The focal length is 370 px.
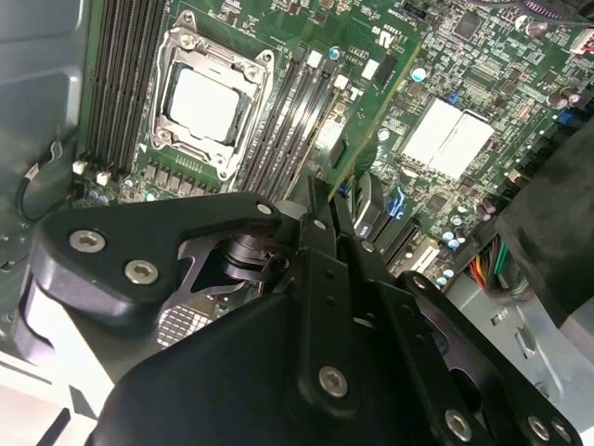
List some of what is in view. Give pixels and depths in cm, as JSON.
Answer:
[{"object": "ram", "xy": [376, 111], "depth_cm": 24.8}]

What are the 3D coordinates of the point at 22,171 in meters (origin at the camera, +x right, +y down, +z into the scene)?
(-0.191, -0.035, 0.254)

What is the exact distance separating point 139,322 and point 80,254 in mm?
17

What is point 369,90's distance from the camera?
0.794 feet

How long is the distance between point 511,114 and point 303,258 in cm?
21.1

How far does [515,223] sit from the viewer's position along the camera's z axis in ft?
0.74

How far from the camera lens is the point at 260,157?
275 mm

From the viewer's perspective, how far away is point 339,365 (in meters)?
0.07

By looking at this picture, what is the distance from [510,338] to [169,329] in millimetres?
251

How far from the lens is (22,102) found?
226 millimetres

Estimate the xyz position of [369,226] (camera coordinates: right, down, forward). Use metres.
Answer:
(0.043, 0.003, 0.215)

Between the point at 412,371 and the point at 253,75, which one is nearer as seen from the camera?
the point at 412,371

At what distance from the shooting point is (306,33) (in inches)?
9.06

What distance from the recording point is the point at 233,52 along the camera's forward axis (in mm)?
237

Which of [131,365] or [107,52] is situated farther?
[107,52]

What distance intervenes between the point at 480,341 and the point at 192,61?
0.757 ft

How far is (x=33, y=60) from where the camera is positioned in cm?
21.9
